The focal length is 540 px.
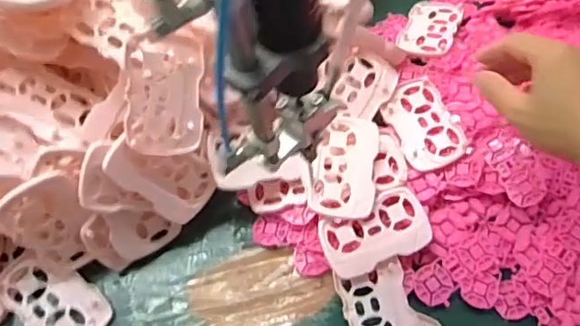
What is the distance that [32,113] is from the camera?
0.42m

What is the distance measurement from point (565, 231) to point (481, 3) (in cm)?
26.6

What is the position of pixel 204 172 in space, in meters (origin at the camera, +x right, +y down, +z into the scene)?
(-0.068, 0.008, 0.454)

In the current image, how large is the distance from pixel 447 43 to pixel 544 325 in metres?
0.28

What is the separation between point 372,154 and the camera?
0.45 metres

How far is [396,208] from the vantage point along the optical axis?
44.3 cm

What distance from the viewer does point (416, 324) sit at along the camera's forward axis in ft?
1.36

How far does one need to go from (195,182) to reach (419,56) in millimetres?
249

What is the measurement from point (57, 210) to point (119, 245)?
0.174 ft

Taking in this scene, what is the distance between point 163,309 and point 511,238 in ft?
0.96

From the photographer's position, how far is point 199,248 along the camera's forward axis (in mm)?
468

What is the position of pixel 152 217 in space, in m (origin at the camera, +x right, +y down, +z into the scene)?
(-0.110, 0.044, 0.455)

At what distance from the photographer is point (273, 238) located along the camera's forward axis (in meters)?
0.46

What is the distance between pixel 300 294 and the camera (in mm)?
444

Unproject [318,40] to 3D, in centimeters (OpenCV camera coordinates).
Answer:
(1.4, -5.5, 24.4)

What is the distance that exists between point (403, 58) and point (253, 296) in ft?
0.85

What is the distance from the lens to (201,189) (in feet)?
1.49

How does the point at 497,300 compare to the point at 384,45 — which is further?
the point at 384,45

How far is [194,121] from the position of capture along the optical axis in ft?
1.37

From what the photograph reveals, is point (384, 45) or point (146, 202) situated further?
point (384, 45)

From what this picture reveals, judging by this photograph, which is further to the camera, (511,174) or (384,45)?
(384,45)
